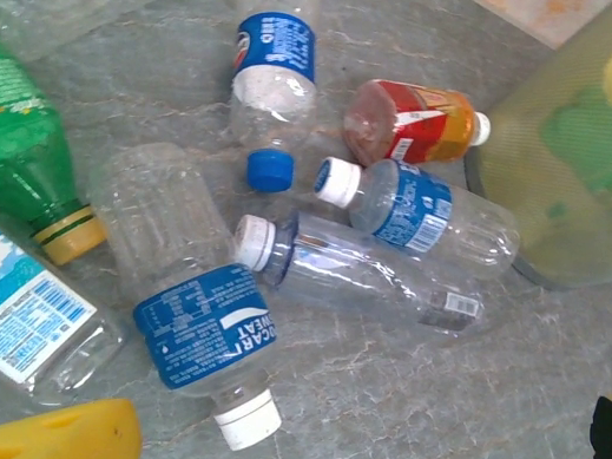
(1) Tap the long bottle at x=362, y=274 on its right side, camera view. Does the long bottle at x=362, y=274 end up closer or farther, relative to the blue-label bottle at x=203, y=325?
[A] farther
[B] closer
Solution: B
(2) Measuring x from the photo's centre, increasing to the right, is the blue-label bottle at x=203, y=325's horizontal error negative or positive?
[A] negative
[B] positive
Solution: A
